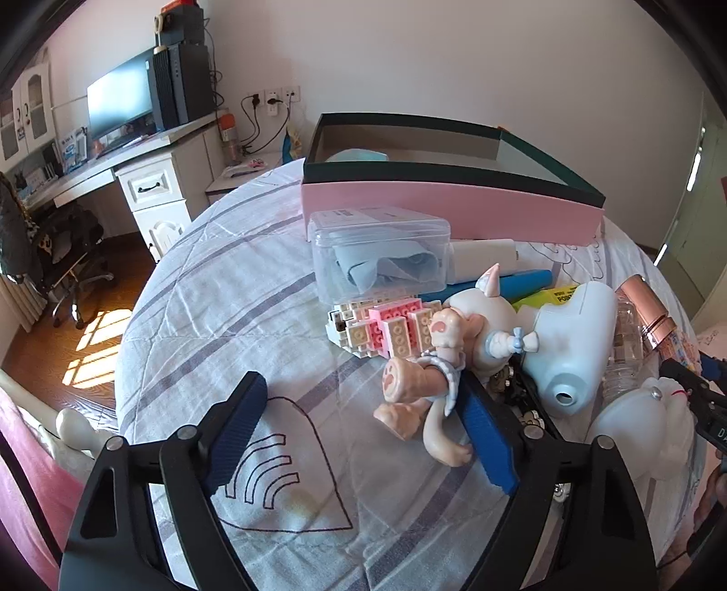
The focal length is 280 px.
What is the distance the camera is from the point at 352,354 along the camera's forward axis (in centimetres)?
13.0

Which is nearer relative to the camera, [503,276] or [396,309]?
[396,309]

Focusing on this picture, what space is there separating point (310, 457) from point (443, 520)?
58 mm

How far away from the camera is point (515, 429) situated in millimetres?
68

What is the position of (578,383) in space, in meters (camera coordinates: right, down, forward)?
(0.090, 0.034, 0.084)

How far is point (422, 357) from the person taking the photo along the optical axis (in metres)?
0.09

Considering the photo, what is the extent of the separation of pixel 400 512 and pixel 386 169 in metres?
0.19

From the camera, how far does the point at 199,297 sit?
6.09 inches

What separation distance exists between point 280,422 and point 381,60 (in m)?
1.41

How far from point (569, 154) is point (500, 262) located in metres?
1.82

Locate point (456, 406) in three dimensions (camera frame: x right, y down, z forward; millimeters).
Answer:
(38, 42, 99)

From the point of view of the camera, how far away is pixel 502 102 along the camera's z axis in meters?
1.03

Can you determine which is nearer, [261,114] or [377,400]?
[377,400]

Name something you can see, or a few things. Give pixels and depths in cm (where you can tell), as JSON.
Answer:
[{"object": "pale blue bottle", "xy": [572, 345], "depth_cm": 8.9}, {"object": "blue pen", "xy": [522, 282], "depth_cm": 14.9}, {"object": "yellow marker pack", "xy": [558, 293], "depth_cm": 14.7}, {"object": "cat doll", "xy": [450, 359], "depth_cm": 9.0}, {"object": "clear plastic case", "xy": [380, 251]}]

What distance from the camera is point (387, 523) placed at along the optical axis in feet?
0.25

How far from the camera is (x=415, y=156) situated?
0.34 m

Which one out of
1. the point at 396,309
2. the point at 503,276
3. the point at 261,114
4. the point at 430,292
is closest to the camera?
the point at 396,309

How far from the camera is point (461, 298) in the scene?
0.345ft
